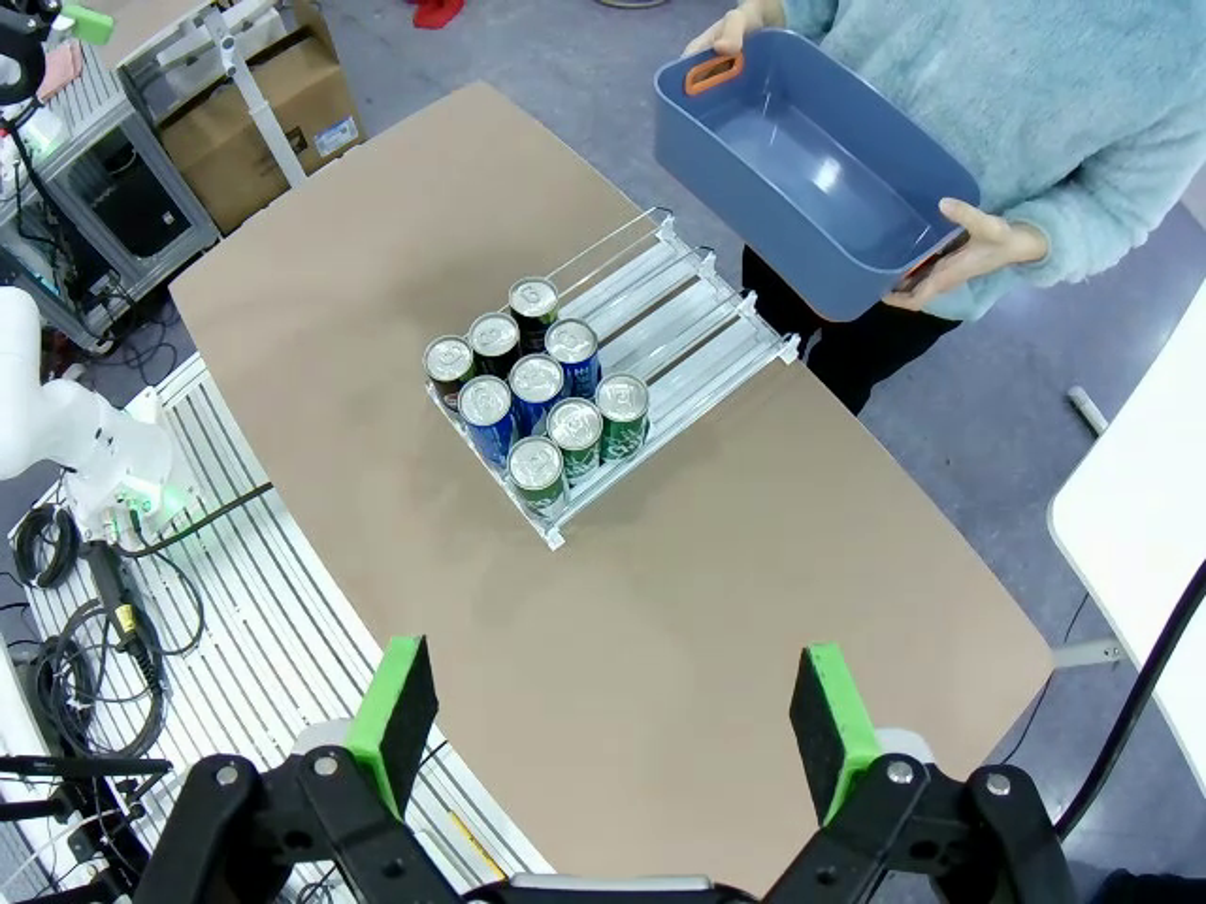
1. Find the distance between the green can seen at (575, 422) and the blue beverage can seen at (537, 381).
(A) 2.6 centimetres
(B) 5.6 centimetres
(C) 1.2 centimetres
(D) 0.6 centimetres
(B)
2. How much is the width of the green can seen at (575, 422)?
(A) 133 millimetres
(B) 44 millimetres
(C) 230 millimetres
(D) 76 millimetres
(B)
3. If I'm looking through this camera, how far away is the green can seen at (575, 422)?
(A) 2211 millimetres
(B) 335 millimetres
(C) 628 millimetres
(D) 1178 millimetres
(C)
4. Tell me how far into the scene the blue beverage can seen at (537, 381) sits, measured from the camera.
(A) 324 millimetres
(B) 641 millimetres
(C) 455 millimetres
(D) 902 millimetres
(B)
